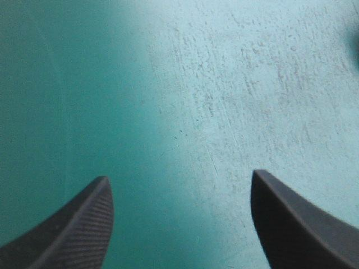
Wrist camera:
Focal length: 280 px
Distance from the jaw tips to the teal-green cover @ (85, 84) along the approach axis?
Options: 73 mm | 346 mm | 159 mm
346 mm
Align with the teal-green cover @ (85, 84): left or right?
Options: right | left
left
